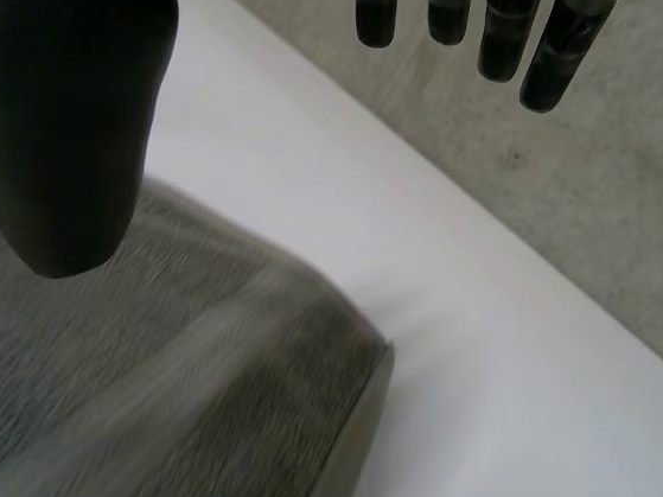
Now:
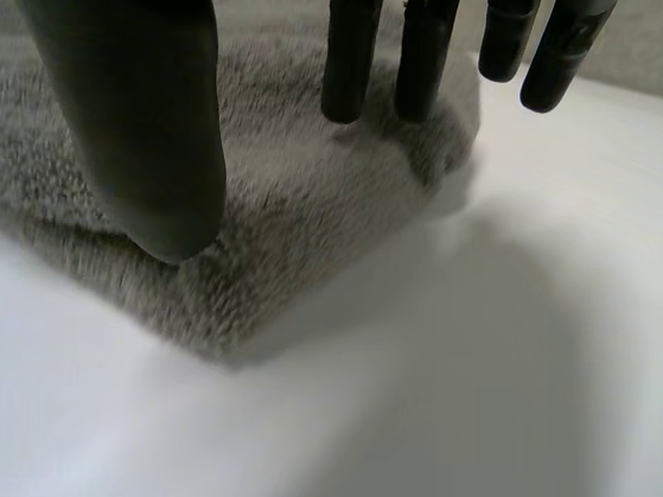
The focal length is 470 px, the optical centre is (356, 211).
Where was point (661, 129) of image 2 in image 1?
[422, 237]
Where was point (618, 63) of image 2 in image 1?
[454, 154]
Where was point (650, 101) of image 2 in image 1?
[459, 202]
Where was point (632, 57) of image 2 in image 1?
[466, 154]
